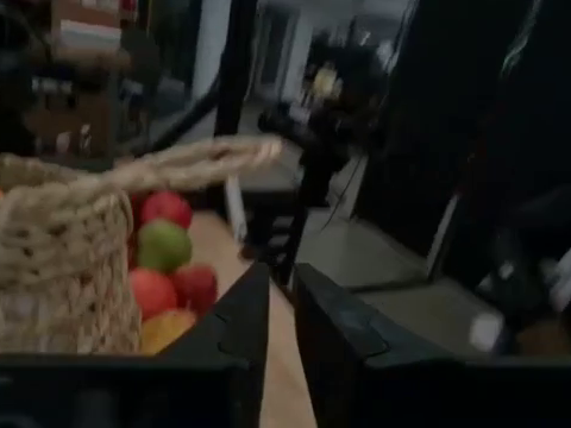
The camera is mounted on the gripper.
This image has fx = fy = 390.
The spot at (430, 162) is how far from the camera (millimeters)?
2467 millimeters.
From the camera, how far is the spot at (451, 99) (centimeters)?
231.9 centimeters.
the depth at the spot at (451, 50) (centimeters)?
230.2 centimeters.
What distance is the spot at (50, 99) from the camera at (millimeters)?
440 millimeters.
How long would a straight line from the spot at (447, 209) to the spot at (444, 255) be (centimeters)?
28.1 centimeters.
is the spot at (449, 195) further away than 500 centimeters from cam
No.
